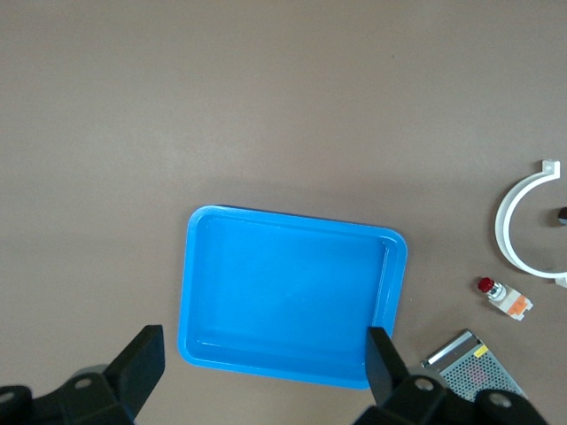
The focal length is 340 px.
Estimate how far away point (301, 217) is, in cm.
50.9
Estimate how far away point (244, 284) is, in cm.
55.7
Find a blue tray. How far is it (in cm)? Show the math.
Location: (284, 291)
Edge pixels: (183, 283), (395, 311)
Span in pixels = √((395 − 183)² + (311 − 283)²) = 214 px
Real span ≈ 33.2 cm
Distance from the camera = focal length × real span / span in pixels = 340 × 33.2 / 214 = 52.7 cm
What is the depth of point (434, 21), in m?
0.50
